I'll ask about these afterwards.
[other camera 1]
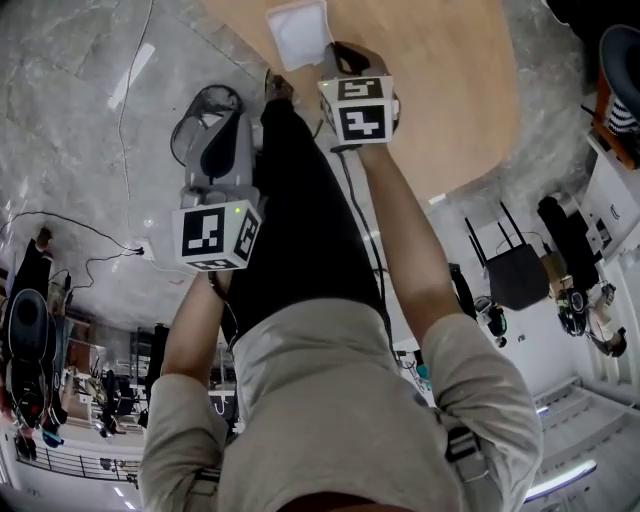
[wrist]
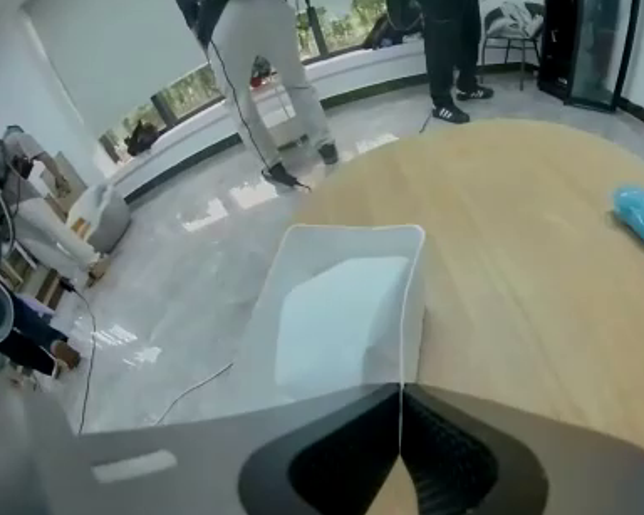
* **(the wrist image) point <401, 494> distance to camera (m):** 0.11
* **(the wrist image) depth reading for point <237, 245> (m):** 1.18
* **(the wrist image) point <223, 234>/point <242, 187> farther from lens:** point <242, 187>
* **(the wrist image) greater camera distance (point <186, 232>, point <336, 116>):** point <336, 116>
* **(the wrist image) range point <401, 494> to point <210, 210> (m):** 1.67
